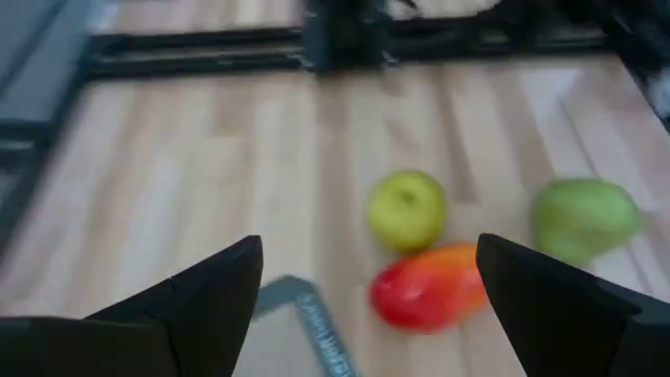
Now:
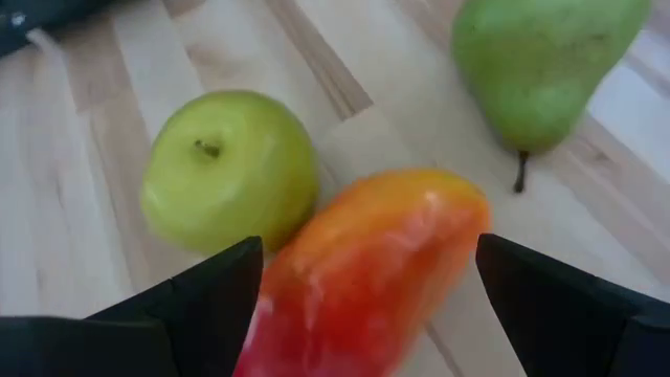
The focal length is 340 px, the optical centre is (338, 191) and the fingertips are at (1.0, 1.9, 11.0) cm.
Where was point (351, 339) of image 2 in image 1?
[436, 307]
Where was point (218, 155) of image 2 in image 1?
[411, 202]
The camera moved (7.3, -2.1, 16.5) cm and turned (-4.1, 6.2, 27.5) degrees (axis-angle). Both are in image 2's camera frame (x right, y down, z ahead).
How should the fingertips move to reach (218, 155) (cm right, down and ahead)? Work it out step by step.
Match in image 1: (411, 202)
Lens distortion: small
Corrected for the turn = (411, 202) rotated by (4.1, -6.2, -27.5) degrees = (366, 153)
Shift in x = 366 - 218 = 148 px
Pixels from centre = 366 - 338 = 28 px
Depth = (focal length × move right - pixels from centre × move ahead) / shift = (340 × 7.3 - 28 × 16.5) / 148 = (2482 - 462) / 148 = 2020 / 148 = 13.6 cm
Right of the camera = (x - centre x) × depth / focal length = (218 - 338) × 13.6 / 340 = -4.8 cm
Down from the camera = (y - centre y) × depth / focal length = (155 - 191) × 13.6 / 340 = -1.4 cm
From the fingertips = (right, down, depth) - fingertips = (-4.8, -1.4, 13.6) - (1.0, 1.9, 11.0) = (-5.8, -3.3, 2.6) cm
Between the fingers? no
